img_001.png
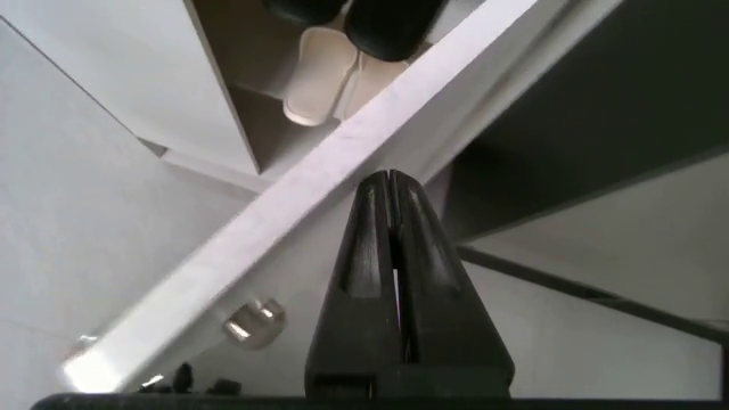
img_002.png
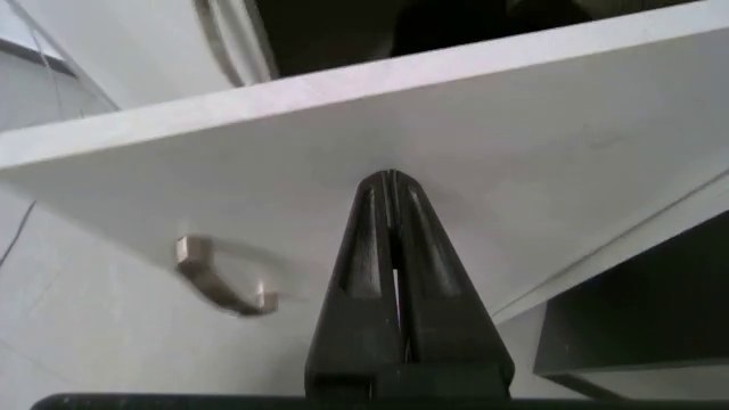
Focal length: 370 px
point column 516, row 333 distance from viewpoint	874 mm
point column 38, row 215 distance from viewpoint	1057 mm
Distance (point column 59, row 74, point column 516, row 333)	1305 mm
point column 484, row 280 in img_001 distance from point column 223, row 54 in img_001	767 mm
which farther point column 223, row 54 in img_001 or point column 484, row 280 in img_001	Point column 484, row 280 in img_001
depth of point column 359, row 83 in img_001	611 mm
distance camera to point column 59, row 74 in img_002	951 mm
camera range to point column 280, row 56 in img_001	615 mm
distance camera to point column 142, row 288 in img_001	840 mm
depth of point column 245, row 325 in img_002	864 mm
